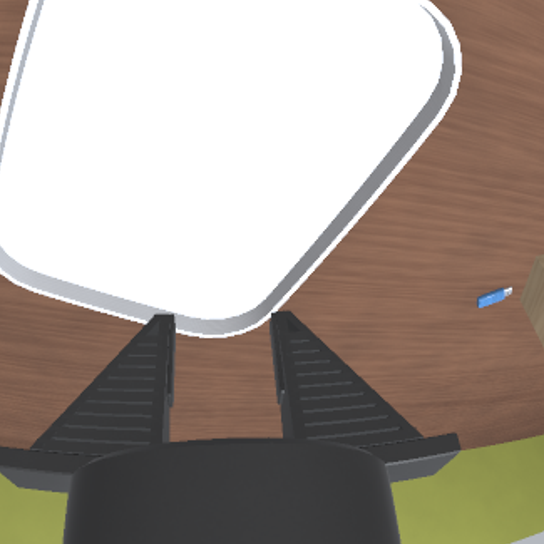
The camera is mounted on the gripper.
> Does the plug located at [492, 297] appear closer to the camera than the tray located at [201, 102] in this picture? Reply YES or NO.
NO
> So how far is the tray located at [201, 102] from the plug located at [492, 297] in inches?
10 in
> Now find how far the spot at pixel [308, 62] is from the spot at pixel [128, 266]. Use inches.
6 in
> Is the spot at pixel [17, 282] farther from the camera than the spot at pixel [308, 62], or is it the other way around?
The spot at pixel [17, 282]
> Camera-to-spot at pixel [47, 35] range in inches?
6 in
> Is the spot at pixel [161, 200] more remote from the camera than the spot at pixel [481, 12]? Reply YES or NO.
YES
